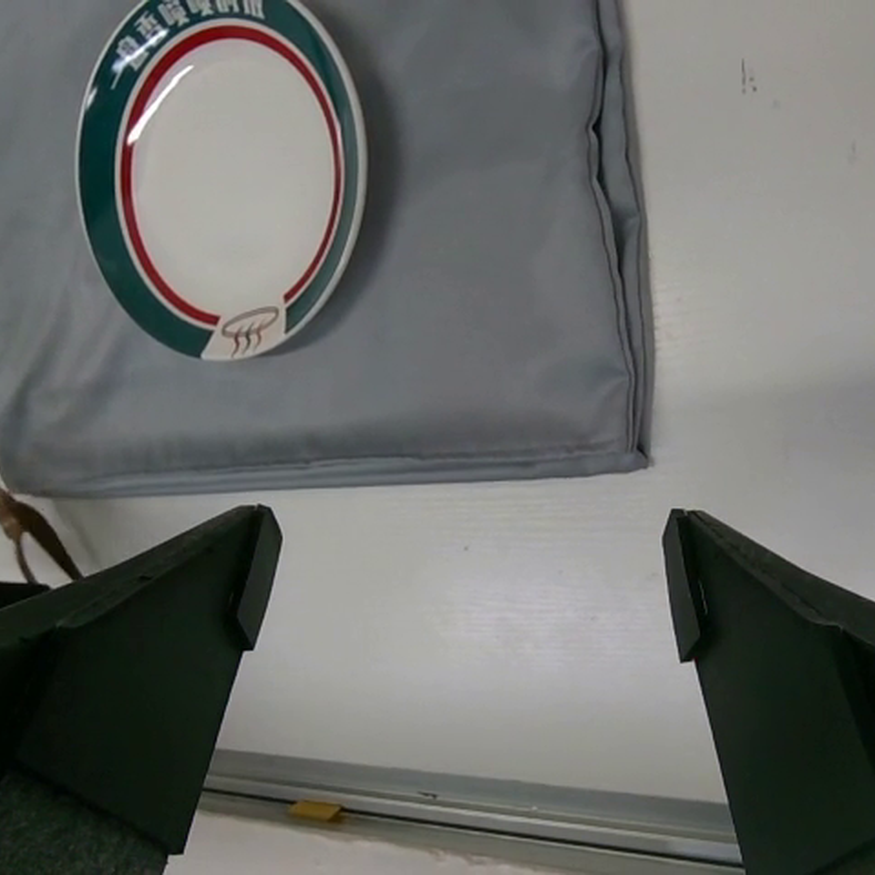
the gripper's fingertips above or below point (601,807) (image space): Above
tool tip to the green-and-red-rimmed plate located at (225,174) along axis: 11.2 in
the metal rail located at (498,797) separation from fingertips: 12.6 in
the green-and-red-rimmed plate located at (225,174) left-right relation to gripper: Left
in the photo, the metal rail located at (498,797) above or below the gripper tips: Below
